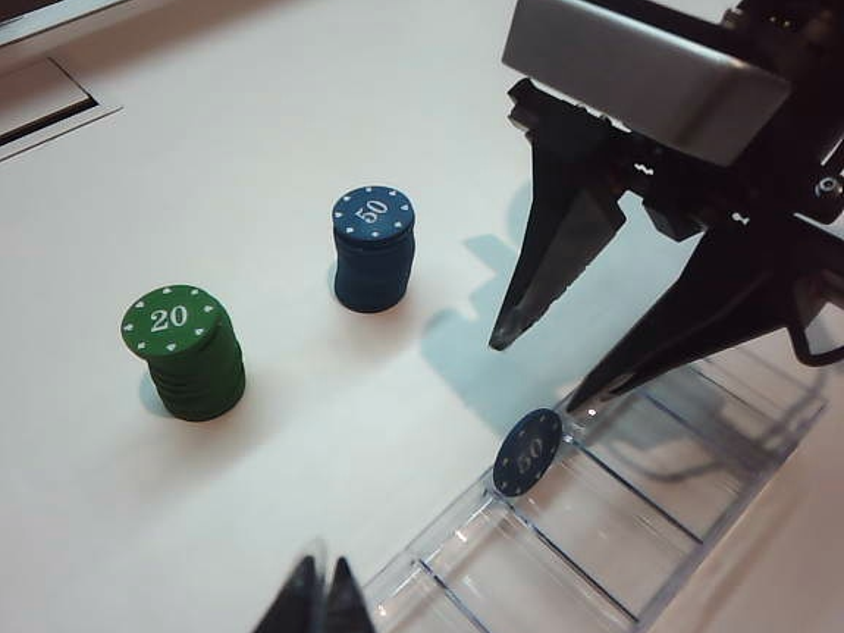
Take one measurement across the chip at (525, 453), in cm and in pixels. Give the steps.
Actual size ≈ 3.7 cm
Edges: (500, 492), (554, 411)
Size in pixels = √((554 − 500)² + (492 − 411)²) = 97 px
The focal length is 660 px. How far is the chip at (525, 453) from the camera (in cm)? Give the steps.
Distance = focal length × actual size ÷ size in pixels = 660 × 3.7 ÷ 97 = 25.2 cm
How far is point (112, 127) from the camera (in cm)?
45.3
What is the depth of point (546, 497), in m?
0.268
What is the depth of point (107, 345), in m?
0.329
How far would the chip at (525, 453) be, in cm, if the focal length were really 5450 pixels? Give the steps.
Distance = focal length × actual size ÷ size in pixels = 5450 × 3.7 ÷ 97 = 207.9 cm
